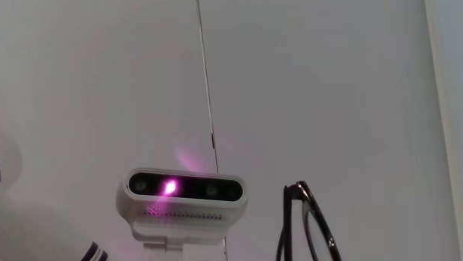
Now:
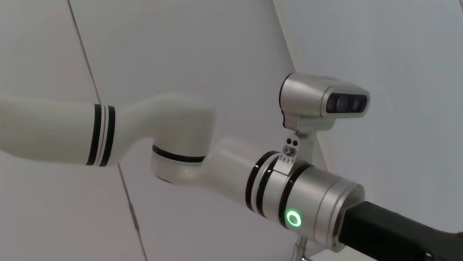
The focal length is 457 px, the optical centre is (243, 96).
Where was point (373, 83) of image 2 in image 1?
out of view
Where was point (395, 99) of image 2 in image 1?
out of view
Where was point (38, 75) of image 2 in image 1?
[152, 64]
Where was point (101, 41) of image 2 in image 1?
[220, 36]
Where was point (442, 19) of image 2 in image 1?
out of view
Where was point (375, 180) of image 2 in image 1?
out of view
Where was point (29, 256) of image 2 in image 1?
[114, 244]
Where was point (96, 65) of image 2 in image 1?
[210, 61]
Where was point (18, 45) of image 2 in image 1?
[139, 30]
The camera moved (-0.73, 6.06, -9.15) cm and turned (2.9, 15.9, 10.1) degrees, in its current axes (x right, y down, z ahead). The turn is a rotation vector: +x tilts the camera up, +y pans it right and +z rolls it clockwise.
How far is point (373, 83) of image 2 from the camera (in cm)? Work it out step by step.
In image 1: out of view, so can't triangulate
Estimated depth ≈ 77.9 cm
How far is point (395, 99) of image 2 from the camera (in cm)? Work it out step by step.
In image 1: out of view, so can't triangulate
Estimated depth ≈ 75.6 cm
